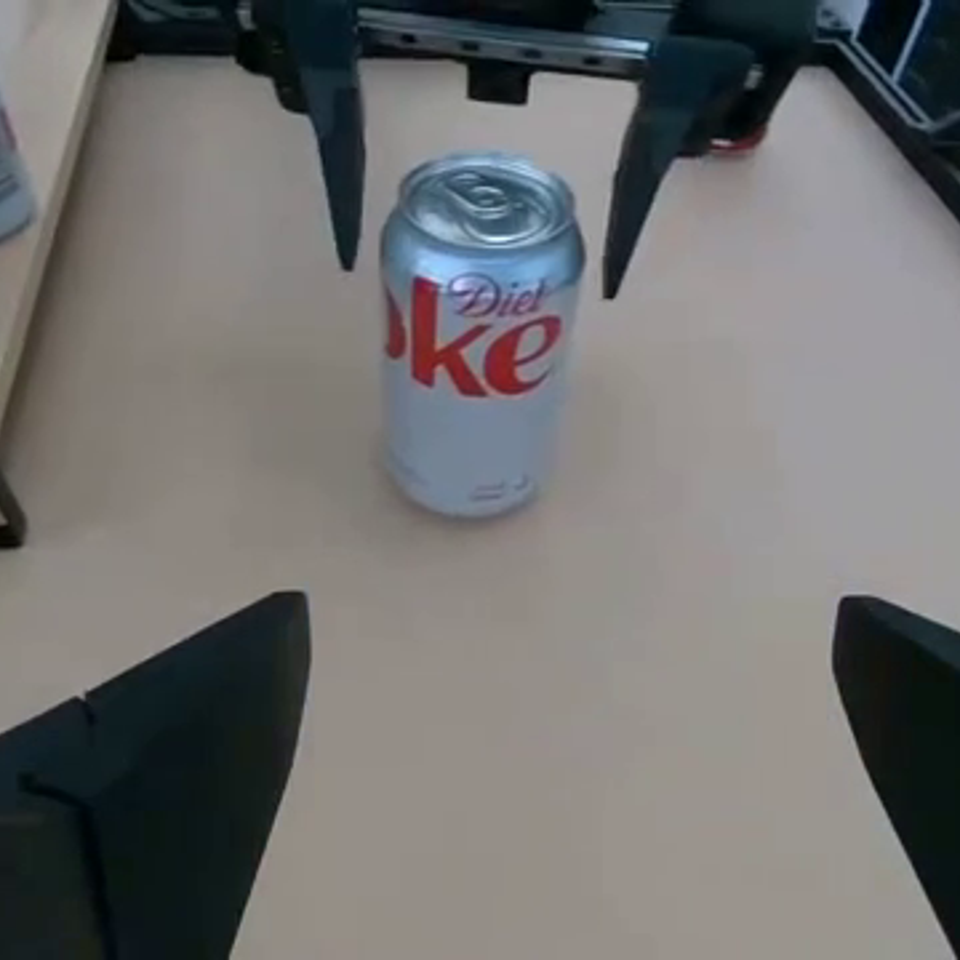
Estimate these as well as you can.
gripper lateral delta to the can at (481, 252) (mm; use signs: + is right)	-14
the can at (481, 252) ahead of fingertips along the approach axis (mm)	156
